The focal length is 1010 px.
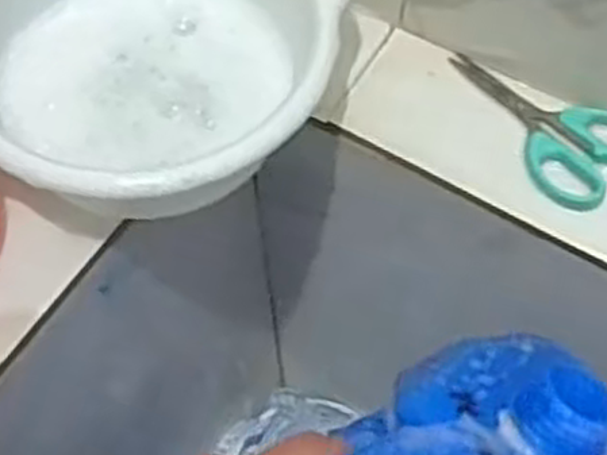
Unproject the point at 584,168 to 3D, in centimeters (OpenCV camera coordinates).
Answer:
(15.1, -3.2, 55.9)

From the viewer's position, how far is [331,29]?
517 millimetres

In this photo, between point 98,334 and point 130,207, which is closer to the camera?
point 130,207

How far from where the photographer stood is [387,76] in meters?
0.606

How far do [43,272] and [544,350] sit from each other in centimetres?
26.2

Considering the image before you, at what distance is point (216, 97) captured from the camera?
0.566 meters

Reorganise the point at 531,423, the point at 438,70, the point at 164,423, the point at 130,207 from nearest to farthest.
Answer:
the point at 531,423
the point at 130,207
the point at 438,70
the point at 164,423

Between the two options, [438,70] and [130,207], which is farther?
[438,70]

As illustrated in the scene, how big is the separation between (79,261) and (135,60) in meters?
0.125

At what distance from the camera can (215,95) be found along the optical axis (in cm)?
56.6

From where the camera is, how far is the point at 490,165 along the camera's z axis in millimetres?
572

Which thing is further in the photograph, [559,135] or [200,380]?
[200,380]

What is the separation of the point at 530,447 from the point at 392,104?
259 millimetres

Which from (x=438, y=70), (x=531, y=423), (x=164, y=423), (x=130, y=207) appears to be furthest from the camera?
(x=164, y=423)

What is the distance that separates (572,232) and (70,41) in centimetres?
30.0

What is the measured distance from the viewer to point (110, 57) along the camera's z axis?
1.910 ft

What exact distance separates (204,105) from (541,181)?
0.190 m

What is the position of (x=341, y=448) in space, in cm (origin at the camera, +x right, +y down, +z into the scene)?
(1.5, 8.8, 40.1)

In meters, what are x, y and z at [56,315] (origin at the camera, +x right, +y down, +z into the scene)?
(-0.134, 0.048, 0.536)

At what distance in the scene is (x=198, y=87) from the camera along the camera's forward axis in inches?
22.48

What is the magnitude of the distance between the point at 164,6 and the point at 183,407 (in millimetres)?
401

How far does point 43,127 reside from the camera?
55.5 cm

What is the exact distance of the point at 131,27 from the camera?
58.4 cm
